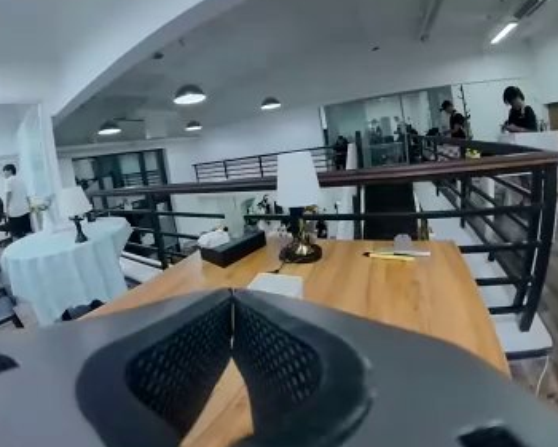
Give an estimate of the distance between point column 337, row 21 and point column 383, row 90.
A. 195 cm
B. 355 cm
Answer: A
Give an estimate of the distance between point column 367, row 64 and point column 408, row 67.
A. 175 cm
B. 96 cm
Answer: B
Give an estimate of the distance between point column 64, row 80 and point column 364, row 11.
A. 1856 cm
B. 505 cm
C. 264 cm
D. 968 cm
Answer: B
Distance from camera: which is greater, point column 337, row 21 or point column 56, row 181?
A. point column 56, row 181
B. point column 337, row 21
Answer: B
